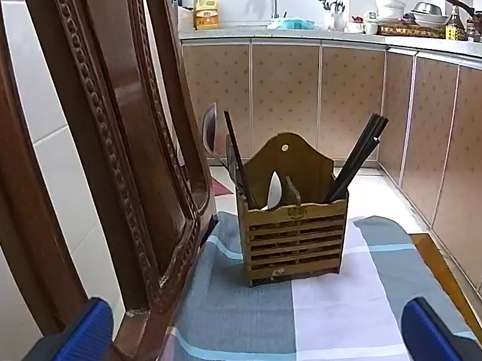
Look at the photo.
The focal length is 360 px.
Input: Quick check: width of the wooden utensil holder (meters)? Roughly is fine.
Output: 0.15
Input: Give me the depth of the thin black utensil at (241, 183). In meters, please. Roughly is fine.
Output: 0.45
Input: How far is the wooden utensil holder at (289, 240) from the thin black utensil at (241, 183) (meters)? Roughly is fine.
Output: 0.10
